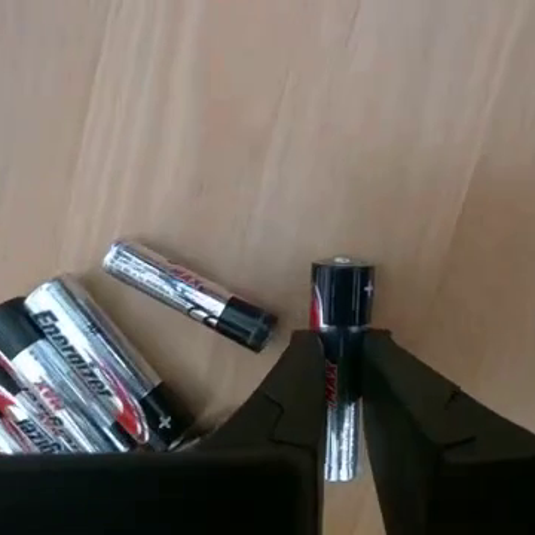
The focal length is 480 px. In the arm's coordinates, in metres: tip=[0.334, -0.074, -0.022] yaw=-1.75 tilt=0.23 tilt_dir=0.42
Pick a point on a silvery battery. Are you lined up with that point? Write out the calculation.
Silvery battery: at (338, 357)
Where the gripper would land: (350, 356)
Error right in the image ≈ -0.002 m
Error up in the image ≈ 0.004 m
Image right, in the arm's axes = (cos(yaw), sin(yaw)) = (cos(-1.75), sin(-1.75)) = (-0.178, -0.984)
Image up, in the arm's axes = (-sin(yaw), cos(yaw)) = (0.984, -0.178)
Move = error right × image right + error up × image up = -0.002 × (-0.178, -0.984) + 0.004 × (0.984, -0.178) = (0.004, 0.001) m
Target = tip + move = (0.334, -0.074) + (0.004, 0.001) = (0.338, -0.073) m
Distance to move = √(0.004² + 0.001²) = 0.004 m
Lined up (within 0.02 m)? 0.004 < 0.02, so yes
